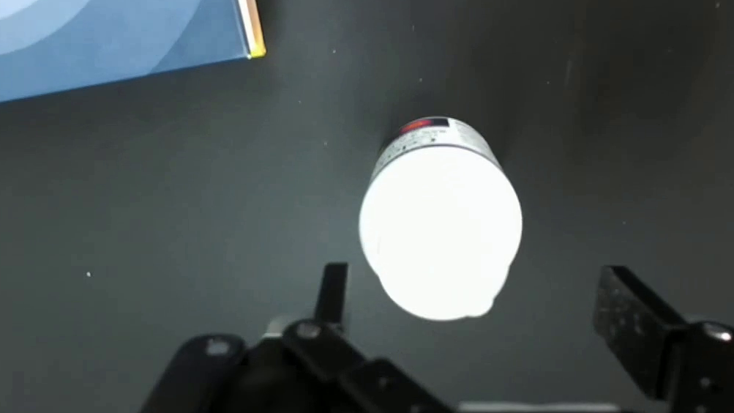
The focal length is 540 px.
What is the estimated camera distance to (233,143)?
0.834 feet

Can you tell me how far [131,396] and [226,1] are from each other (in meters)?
0.234

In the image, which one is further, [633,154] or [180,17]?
[633,154]

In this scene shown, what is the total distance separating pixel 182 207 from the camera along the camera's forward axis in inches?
10.52

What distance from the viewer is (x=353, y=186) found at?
255 millimetres

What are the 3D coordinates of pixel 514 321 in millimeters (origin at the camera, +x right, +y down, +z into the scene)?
(76, 59, 271)

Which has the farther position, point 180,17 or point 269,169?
point 269,169

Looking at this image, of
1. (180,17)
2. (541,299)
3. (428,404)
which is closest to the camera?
(428,404)

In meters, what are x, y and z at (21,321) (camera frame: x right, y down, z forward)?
(-0.191, 0.064, 0.299)

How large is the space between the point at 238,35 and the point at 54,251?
16.9 centimetres

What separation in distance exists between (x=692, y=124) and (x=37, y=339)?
0.351 meters

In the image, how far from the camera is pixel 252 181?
25.9cm

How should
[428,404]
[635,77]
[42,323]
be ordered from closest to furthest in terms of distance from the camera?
[428,404], [635,77], [42,323]

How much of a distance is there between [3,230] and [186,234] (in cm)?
9.7

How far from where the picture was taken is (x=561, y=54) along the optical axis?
0.228 meters

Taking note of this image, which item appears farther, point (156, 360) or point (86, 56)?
point (156, 360)

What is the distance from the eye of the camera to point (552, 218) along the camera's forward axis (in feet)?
0.827

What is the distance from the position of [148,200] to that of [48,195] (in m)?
0.052

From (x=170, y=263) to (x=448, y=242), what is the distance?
0.171m

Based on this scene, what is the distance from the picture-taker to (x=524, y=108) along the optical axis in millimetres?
237

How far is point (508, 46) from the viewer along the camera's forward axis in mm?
229

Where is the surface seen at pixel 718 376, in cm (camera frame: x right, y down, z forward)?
(6.3, 3.1, 9.4)

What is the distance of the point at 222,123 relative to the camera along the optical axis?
25.2cm
